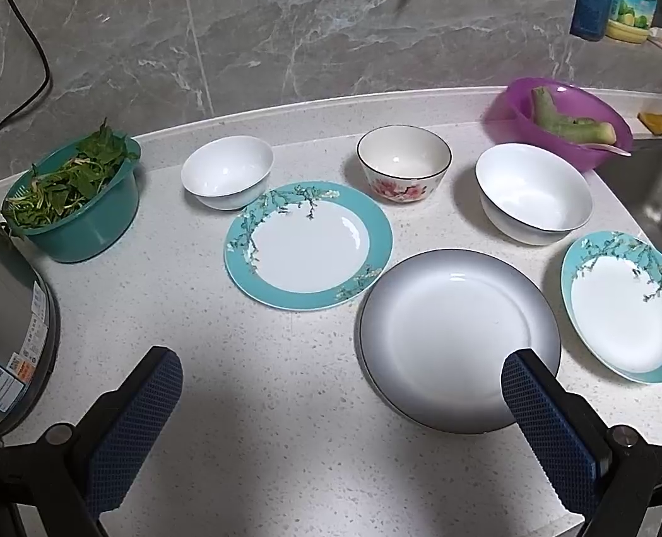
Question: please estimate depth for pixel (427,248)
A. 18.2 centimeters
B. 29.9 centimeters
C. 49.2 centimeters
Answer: C

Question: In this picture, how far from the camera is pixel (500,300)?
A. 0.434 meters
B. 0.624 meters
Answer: A

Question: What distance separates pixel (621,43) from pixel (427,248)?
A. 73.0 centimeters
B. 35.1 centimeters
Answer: A

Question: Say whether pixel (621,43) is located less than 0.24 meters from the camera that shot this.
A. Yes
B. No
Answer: B

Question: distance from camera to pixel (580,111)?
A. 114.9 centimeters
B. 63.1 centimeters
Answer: B

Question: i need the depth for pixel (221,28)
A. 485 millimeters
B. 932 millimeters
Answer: A

